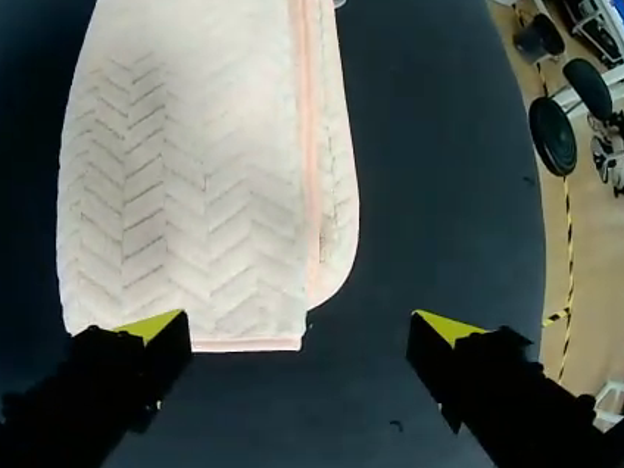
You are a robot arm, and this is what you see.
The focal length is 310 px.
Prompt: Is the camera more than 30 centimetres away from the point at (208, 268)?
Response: no

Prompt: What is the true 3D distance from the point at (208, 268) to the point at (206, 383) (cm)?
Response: 9.3 centimetres

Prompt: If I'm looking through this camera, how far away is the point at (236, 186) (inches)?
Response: 6.8 inches

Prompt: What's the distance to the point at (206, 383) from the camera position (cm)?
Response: 19.2 centimetres

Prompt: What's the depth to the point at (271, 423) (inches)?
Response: 7.9 inches

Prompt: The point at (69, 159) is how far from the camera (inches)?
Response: 5.6 inches

